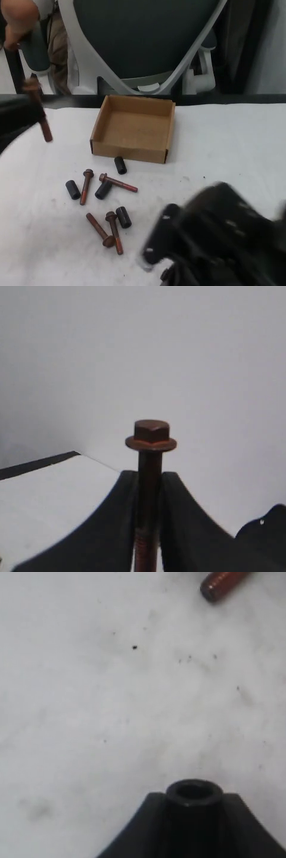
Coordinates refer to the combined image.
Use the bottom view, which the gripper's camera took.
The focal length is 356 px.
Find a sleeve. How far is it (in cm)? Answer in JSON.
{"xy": [194, 853], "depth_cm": 10.4}
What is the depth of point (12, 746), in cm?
13.1
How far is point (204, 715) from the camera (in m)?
0.140
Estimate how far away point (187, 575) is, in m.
0.143
